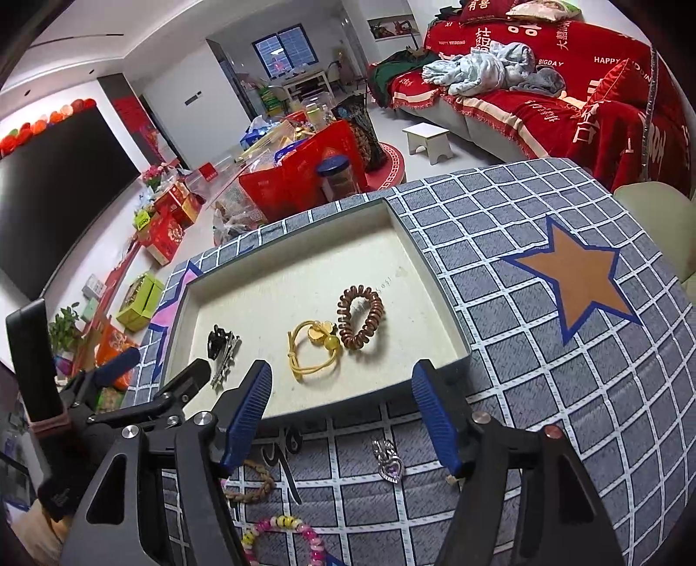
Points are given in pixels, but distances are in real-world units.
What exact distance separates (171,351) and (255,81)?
20.757 ft

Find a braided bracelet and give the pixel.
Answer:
(255,481)

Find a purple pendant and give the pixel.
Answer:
[389,462]

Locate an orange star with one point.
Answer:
[574, 274]

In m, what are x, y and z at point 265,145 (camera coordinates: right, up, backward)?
(-0.288, 0.577, -0.872)

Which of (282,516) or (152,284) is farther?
(152,284)

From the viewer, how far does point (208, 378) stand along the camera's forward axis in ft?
0.561

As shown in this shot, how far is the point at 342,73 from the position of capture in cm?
413.3

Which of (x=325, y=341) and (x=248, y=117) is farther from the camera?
(x=248, y=117)

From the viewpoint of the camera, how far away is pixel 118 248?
1756mm

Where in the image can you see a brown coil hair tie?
(361, 318)

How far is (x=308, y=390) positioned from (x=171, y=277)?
392 mm

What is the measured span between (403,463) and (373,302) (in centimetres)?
13.3

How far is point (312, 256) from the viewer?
318mm

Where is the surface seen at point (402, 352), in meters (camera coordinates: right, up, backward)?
(0.049, -0.043, -0.206)

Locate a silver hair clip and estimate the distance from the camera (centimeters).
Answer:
[224,366], 25.3 centimeters

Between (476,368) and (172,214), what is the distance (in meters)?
2.669

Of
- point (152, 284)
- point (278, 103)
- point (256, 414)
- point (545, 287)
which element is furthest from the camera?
point (278, 103)

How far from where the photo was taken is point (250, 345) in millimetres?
265

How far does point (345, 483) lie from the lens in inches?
6.20

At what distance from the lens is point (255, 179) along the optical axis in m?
0.642

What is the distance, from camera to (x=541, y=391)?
0.476 feet

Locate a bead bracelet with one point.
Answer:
(283, 531)
